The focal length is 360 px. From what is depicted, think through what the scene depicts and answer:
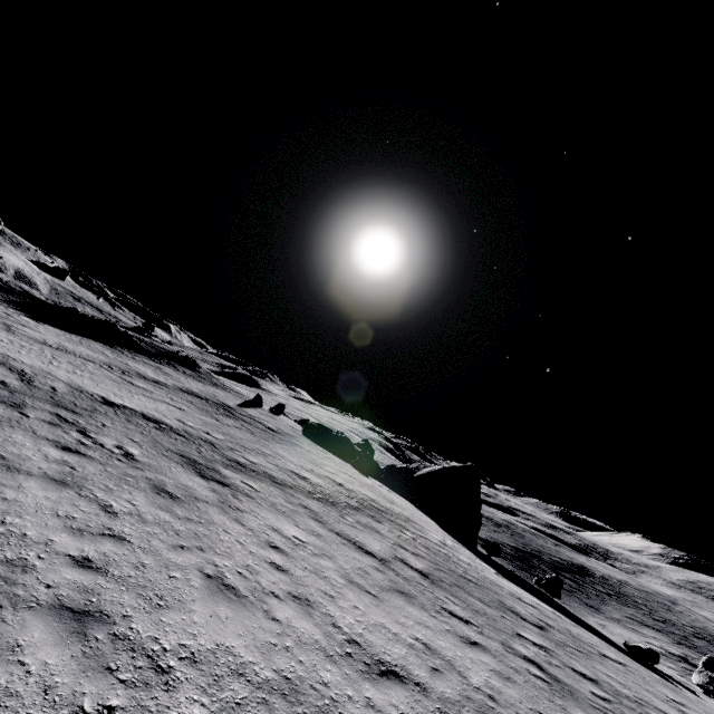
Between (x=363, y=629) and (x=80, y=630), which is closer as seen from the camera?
(x=80, y=630)

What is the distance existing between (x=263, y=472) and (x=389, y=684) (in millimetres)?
11408

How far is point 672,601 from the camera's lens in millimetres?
66875

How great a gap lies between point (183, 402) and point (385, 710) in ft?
76.7

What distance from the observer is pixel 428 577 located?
12688 mm

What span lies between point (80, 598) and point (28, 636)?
88 cm

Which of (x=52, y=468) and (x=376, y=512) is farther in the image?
(x=376, y=512)

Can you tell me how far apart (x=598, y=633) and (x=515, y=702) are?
14.6m

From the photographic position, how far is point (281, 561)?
29.3 feet

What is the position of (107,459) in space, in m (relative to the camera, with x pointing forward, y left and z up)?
(10.17, 7.10, -2.91)

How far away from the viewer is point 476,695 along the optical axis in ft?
23.6

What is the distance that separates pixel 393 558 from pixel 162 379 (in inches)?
1016

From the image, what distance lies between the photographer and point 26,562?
17.3 ft

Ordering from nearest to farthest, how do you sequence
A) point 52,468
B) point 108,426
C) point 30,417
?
point 52,468, point 30,417, point 108,426

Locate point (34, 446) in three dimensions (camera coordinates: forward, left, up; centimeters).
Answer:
(887, 802, -223)

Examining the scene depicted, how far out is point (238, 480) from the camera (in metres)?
13.8

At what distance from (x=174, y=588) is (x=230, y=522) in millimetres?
3628

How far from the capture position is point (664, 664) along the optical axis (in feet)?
119

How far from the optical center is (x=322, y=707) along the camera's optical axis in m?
5.18

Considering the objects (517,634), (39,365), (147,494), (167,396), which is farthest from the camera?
(167,396)

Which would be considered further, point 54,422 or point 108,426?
point 108,426

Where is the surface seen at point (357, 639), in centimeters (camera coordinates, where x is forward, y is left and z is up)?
(718, -1, -568)

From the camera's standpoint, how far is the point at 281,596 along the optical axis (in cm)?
746
